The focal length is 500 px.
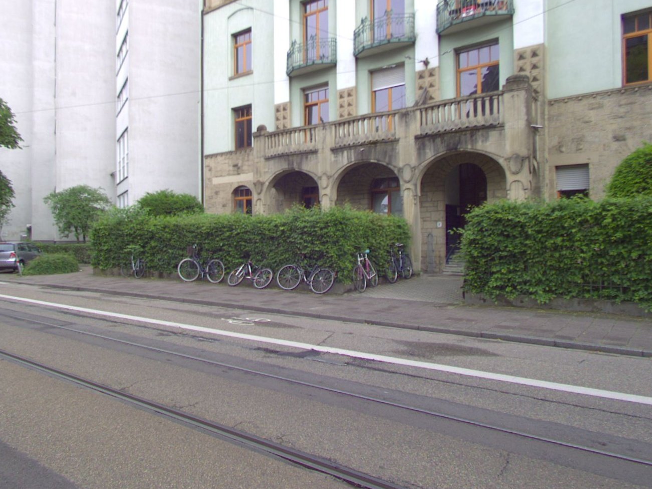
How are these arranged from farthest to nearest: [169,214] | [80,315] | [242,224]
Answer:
[169,214], [242,224], [80,315]

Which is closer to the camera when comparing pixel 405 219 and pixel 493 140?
pixel 493 140

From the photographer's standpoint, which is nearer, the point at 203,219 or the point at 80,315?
the point at 80,315

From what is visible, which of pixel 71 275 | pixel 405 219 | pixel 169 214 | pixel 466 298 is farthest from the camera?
pixel 71 275

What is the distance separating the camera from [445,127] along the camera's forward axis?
49.8ft

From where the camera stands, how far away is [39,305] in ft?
35.2

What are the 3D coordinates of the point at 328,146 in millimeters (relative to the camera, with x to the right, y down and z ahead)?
(32, -3314, 17433)

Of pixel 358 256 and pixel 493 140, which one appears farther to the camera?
pixel 493 140

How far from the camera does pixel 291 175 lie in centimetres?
2027

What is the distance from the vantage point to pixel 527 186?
557 inches

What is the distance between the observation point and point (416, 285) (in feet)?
46.1

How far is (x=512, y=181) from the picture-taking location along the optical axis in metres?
14.3

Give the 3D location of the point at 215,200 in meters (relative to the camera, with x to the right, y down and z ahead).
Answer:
(-5.30, -2.04, 23.47)

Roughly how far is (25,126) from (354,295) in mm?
41944

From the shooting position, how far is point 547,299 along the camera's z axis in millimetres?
10052

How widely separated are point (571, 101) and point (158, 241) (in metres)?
13.4

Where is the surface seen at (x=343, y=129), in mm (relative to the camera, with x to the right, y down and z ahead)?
(563, -3800, 17185)

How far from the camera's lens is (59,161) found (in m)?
31.9

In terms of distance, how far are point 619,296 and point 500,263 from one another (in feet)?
6.54

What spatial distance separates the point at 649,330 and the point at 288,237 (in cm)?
799

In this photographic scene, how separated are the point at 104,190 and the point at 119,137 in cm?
445

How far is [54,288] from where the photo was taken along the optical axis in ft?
51.0

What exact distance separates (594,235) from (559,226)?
0.55m
